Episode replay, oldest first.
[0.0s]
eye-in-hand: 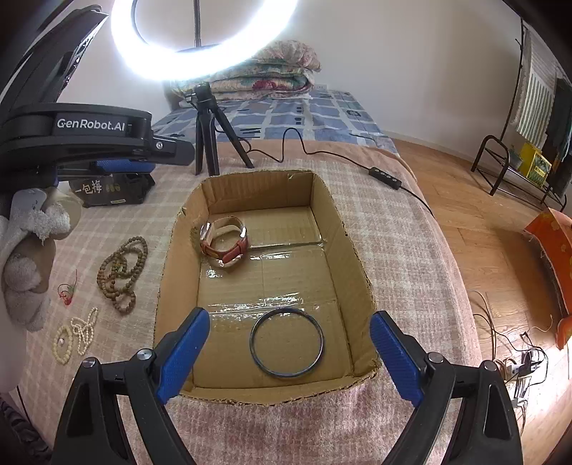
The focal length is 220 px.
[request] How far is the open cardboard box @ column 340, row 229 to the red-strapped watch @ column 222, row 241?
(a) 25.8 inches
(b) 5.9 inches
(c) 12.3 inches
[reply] (b)
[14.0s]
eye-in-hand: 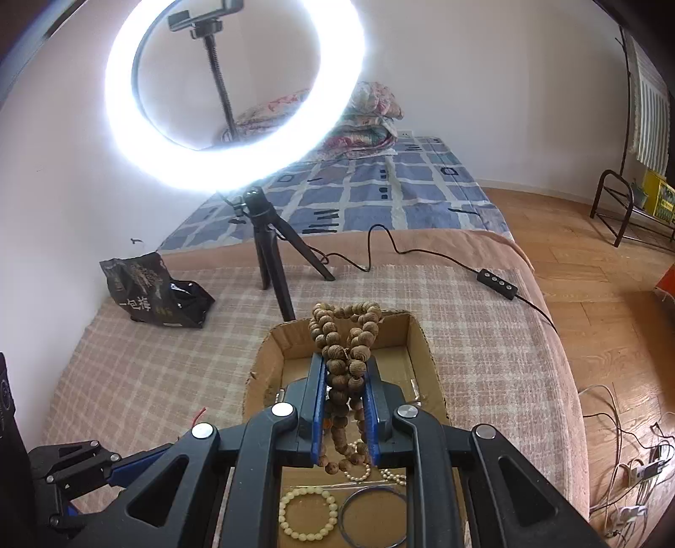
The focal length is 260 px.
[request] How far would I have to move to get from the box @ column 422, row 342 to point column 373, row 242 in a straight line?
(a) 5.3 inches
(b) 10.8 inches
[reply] (b)
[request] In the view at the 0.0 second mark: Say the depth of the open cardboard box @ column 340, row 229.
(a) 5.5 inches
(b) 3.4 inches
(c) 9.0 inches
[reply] (c)
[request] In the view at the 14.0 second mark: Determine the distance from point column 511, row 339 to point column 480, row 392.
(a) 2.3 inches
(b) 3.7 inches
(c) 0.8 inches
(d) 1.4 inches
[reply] (b)
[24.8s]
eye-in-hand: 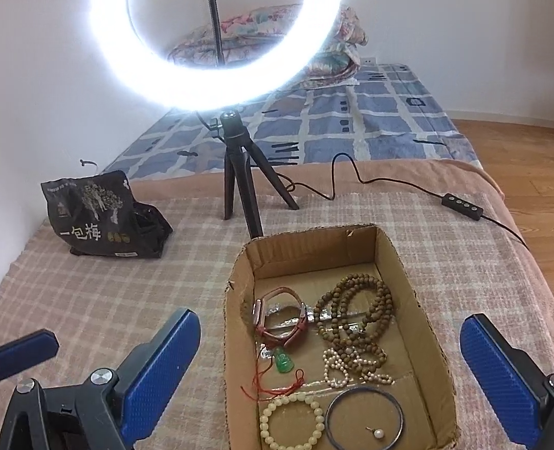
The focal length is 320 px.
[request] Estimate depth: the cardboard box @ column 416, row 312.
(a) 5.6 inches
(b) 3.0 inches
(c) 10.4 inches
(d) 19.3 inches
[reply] (c)
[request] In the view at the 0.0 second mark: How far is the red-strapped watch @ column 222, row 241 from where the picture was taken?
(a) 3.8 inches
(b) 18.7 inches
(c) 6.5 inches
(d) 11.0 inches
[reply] (d)
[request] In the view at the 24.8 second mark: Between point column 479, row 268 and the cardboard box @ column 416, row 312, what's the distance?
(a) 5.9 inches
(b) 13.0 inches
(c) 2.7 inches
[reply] (a)
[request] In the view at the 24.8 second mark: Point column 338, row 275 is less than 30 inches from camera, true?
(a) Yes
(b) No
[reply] (a)
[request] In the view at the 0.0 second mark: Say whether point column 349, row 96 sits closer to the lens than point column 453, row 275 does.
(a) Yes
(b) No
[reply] (b)
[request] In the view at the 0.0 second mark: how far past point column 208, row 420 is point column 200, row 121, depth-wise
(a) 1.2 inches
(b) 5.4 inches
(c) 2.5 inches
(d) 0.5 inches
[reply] (b)
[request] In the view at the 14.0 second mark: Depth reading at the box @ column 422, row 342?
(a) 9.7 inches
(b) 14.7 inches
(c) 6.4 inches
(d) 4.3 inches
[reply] (a)
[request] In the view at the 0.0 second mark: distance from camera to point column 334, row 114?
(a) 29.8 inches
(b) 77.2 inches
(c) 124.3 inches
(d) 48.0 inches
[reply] (a)
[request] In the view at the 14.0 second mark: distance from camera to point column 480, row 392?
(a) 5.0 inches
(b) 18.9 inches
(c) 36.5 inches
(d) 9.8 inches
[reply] (d)
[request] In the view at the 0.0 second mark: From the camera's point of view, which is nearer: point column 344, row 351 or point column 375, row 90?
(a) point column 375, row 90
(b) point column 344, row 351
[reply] (b)
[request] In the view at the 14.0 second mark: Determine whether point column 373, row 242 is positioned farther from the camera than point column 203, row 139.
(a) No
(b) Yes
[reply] (a)
